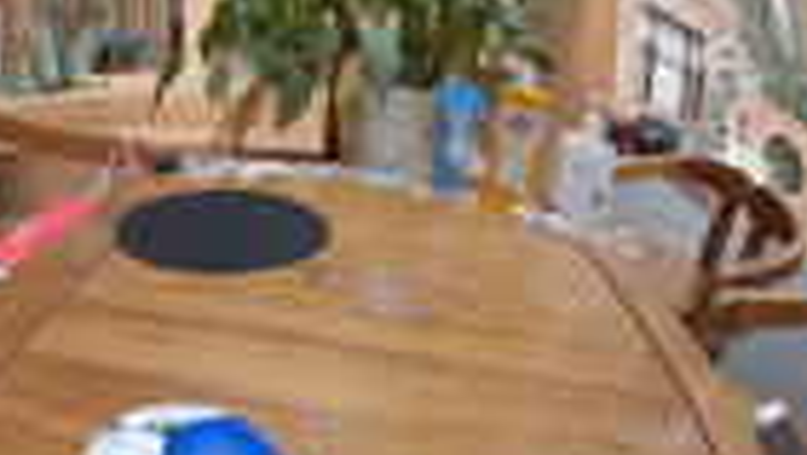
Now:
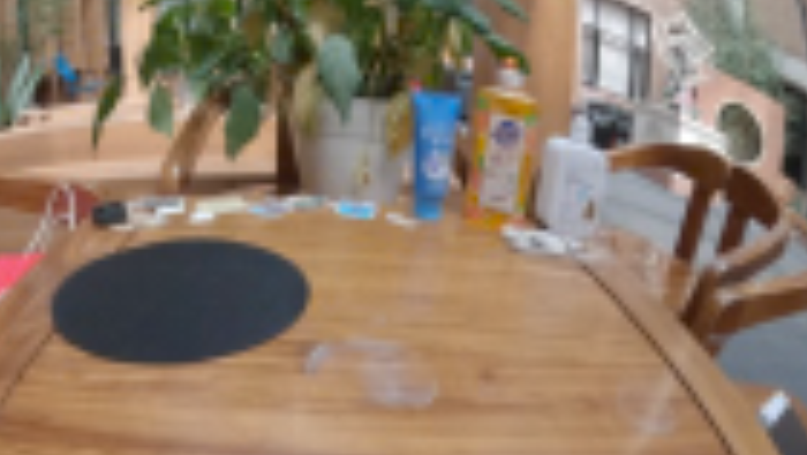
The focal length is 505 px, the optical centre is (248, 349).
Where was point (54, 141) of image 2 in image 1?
[112, 106]
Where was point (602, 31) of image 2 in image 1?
[659, 48]
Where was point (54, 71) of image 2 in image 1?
[114, 40]
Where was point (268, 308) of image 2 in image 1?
[293, 241]
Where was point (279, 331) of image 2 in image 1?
[300, 258]
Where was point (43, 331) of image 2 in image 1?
[107, 245]
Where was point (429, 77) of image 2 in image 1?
[465, 72]
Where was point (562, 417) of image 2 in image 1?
[527, 345]
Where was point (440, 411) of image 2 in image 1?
[422, 325]
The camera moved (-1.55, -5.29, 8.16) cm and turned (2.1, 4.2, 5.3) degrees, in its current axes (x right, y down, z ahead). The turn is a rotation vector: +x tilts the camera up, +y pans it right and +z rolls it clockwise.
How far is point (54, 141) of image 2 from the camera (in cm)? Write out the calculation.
Match in image 1: (112, 106)
Lens distortion: too large to triangulate
Estimated depth ≈ 199.4 cm
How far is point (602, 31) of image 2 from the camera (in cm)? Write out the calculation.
Match in image 1: (659, 48)
Lens distortion: too large to triangulate
Estimated depth ≈ 411.6 cm
